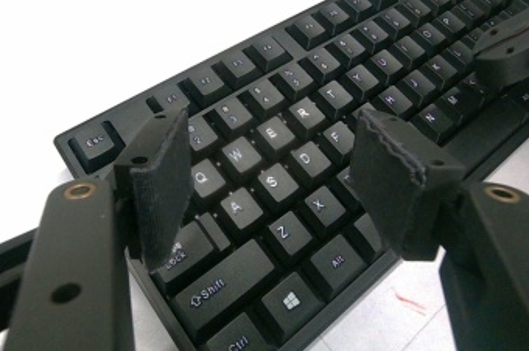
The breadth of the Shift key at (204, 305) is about 0.017 metres.
